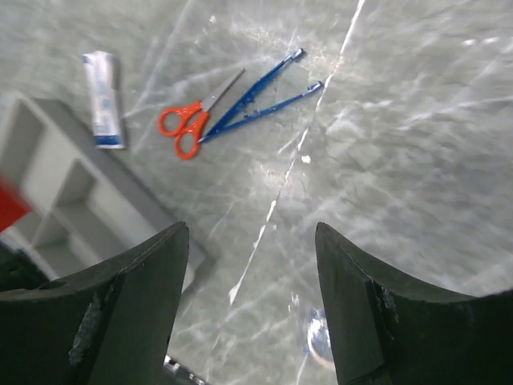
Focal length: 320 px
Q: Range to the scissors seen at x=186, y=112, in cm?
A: 26.1 cm
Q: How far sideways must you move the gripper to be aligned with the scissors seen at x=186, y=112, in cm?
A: left: 5.9 cm
